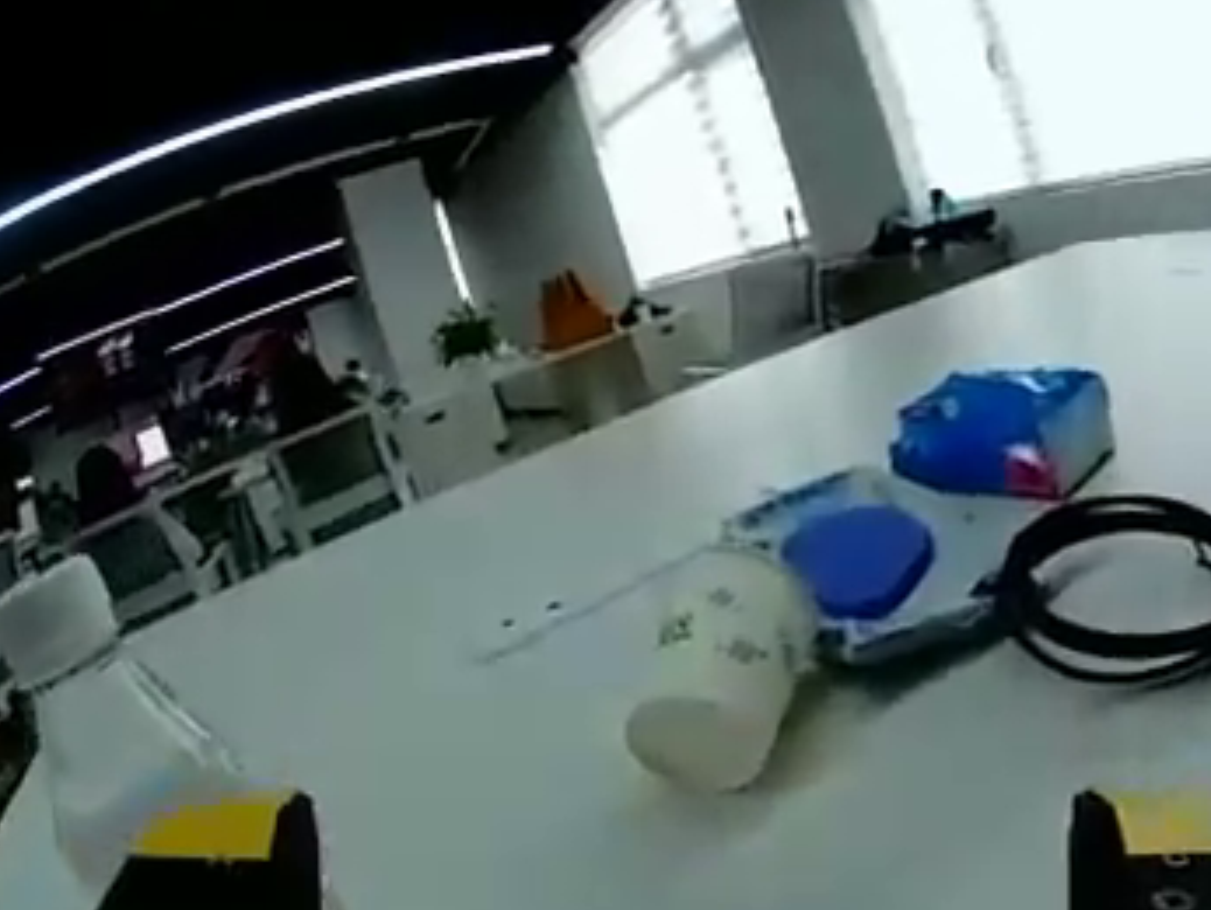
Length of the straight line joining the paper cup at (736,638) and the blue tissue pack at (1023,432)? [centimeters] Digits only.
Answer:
26.4
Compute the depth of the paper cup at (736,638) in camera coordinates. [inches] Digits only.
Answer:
11.3
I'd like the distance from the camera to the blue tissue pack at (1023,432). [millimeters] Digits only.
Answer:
449
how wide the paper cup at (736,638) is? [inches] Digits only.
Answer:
2.3
